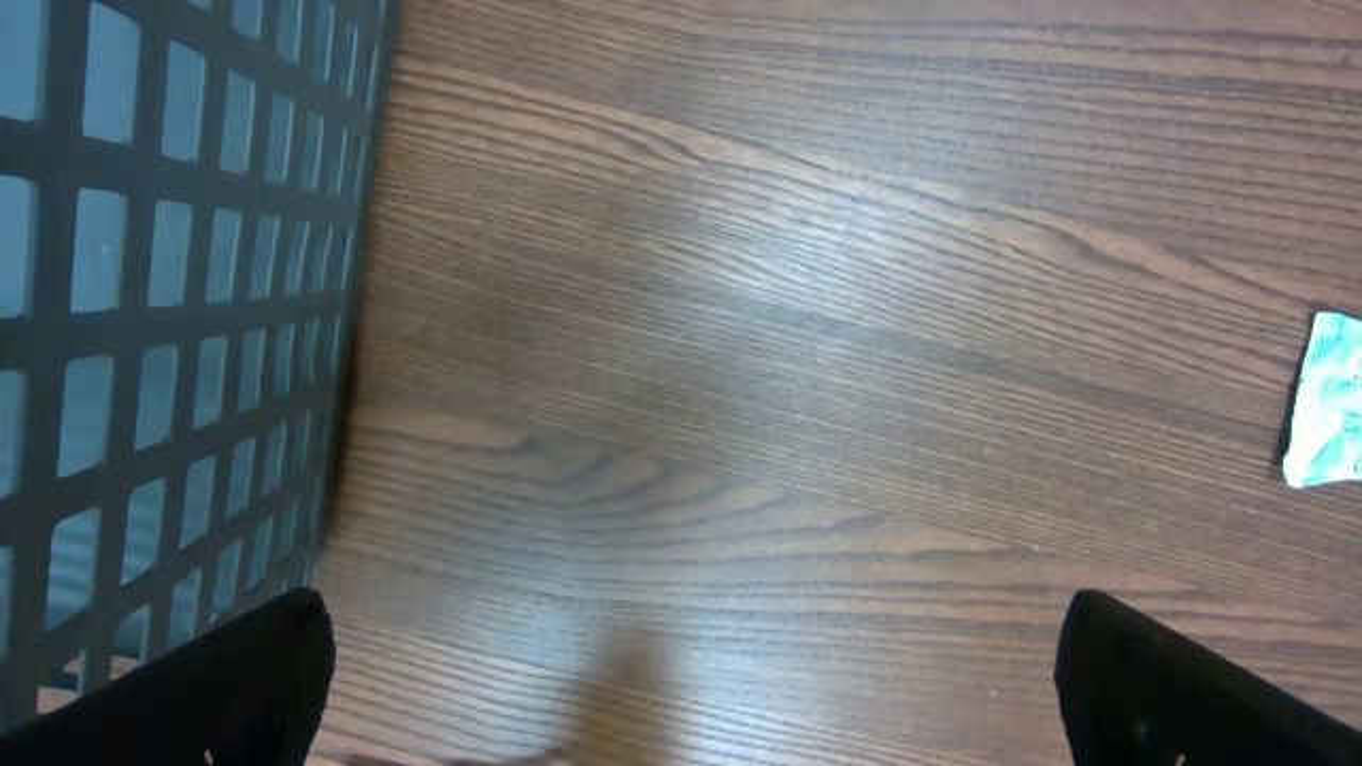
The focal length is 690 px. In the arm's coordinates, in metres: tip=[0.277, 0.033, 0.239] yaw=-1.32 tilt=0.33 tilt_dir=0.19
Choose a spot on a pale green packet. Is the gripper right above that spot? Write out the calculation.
Pale green packet: at (1322, 460)
Spot straight below the gripper: (672, 389)
Error right in the image: about 0.333 m
Error up in the image: about -0.034 m
Image right, in the arm's axes = (cos(yaw), sin(yaw)) = (cos(-1.32), sin(-1.32)) = (0.248, -0.969)
Image up, in the arm's axes = (-sin(yaw), cos(yaw)) = (0.969, 0.248)
Move = error right * image right + error up * image up = 0.333 * (0.248, -0.969) + (-0.034) * (0.969, 0.248) = (0.050, -0.331) m
Target = tip + move = (0.277, 0.033) + (0.050, -0.331) = (0.327, -0.298) m
Distance to move = sqrt(0.050^2 + (-0.331)^2) = 0.335 m
Lined up (within 0.02 m)? 0.335 >= 0.02, so no
